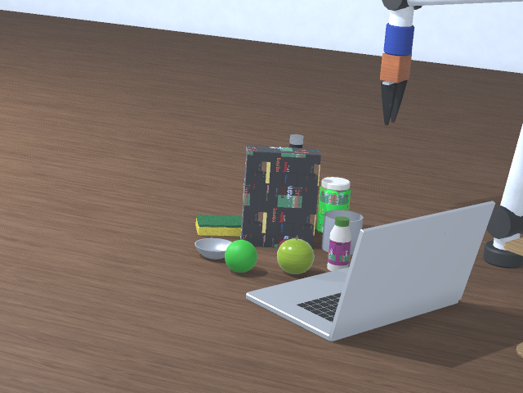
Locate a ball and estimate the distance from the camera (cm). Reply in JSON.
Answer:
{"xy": [240, 256], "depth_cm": 216.2}

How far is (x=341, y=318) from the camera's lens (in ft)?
6.167

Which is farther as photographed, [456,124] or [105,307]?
[456,124]

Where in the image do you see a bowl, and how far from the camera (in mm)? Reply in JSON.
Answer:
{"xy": [212, 247], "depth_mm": 2310}

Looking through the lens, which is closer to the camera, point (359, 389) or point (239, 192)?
point (359, 389)

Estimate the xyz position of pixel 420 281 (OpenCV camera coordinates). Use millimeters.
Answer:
(293, 156, 1986)

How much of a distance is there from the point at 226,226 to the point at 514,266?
0.635 metres

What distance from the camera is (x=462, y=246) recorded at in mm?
2022

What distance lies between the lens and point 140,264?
2.208 meters

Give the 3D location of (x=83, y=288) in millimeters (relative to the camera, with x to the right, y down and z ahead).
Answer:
(-340, 176, 2059)

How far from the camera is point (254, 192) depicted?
2.325 m

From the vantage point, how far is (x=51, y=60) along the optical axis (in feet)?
14.609

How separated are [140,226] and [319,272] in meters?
0.457

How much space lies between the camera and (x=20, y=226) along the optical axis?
2387 mm

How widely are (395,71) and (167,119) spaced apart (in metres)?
1.169

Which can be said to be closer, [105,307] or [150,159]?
[105,307]

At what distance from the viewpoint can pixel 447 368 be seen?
1.822 m

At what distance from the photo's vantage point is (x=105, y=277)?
212.0 centimetres

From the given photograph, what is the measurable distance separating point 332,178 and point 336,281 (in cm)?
38.4
